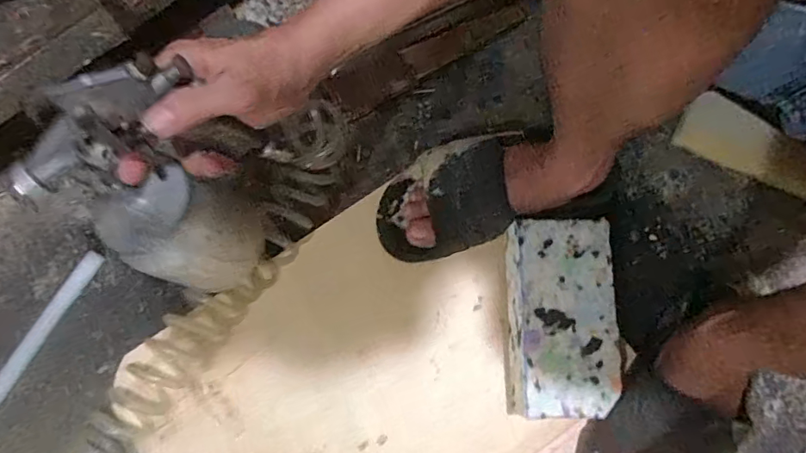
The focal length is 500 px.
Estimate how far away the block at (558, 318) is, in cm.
49.3
